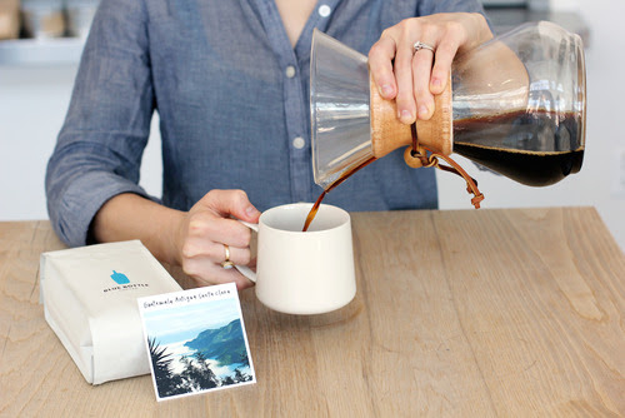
Exceeds 2.6 inches in width: the photo of coastline at (198, 344)? (Y/N) Answer: Y
Exceeds 2 inches in width: the white ceramic mug at (304, 259)? (Y/N) Answer: Y
how far away is the white ceramic mug at (304, 259) from the glass carafe at (468, 119)
Answer in inches. Answer: approx. 7.4 inches
I'm curious how long the glass carafe at (468, 119) is. Answer in inches. Answer: approx. 9.3 inches
What is the depth value of the glass carafe at (468, 119) in inches? Answer: approx. 38.2 inches
distance the white coffee bag at (101, 305) and the photo of coastline at (198, 344)
Answer in inches. Answer: approx. 3.5 inches
